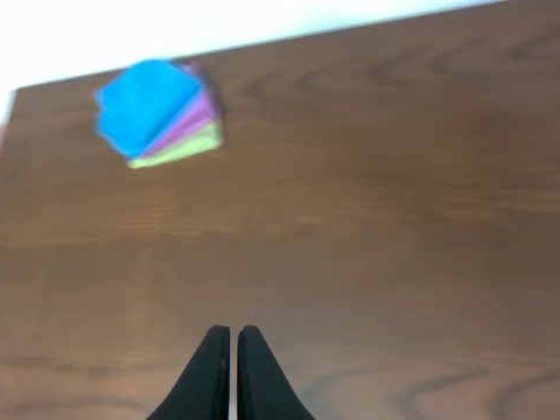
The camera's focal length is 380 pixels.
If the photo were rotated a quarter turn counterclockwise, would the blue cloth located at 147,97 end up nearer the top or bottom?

bottom

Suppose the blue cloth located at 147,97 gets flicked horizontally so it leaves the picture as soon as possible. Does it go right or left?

left

